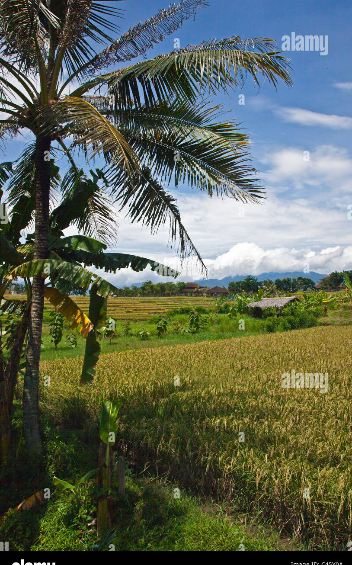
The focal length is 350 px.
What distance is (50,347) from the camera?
54.4 feet

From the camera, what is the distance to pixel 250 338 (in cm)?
1663

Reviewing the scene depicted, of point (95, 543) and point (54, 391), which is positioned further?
point (54, 391)

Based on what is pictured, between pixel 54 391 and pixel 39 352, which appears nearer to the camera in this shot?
pixel 39 352

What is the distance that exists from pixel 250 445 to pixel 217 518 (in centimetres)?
109

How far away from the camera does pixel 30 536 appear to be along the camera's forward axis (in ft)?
11.9

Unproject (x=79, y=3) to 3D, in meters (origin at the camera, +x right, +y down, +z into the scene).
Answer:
(-1.25, -3.62, 4.64)

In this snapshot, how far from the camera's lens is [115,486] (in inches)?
159

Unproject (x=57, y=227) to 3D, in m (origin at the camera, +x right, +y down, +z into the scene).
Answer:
(-1.84, -0.85, 5.51)

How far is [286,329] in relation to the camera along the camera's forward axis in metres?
22.0

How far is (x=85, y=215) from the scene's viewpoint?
6.51 m

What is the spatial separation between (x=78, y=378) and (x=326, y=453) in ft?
18.7

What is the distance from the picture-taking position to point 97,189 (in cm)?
544

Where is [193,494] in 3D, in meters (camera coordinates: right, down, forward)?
(0.22, 2.60, 4.28)

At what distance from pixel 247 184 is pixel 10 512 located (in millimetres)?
4846

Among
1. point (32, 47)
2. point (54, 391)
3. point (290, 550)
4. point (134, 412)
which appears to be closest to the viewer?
point (290, 550)

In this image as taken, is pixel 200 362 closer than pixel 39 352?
No

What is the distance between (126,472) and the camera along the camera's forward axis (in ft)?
15.6

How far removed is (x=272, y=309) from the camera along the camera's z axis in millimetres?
25693

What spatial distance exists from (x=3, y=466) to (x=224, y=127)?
210 inches

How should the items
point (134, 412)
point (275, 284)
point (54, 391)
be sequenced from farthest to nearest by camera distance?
point (275, 284), point (54, 391), point (134, 412)

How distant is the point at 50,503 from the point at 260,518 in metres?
2.37

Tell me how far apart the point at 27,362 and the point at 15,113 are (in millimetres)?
3301
